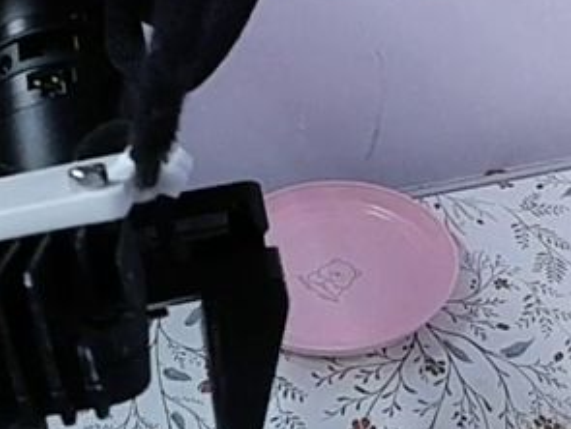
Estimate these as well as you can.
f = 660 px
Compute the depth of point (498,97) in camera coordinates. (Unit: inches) 26.2 inches
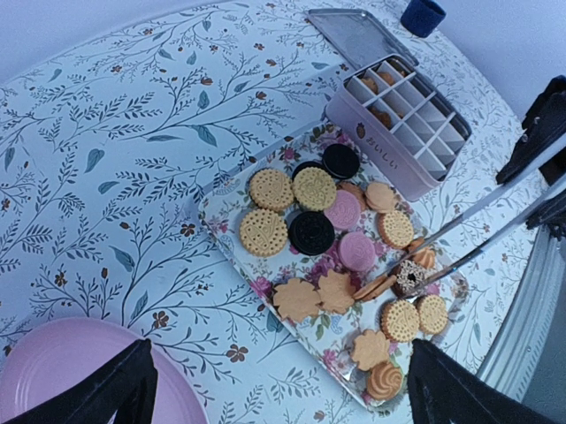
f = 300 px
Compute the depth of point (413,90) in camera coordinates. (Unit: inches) 15.5 inches
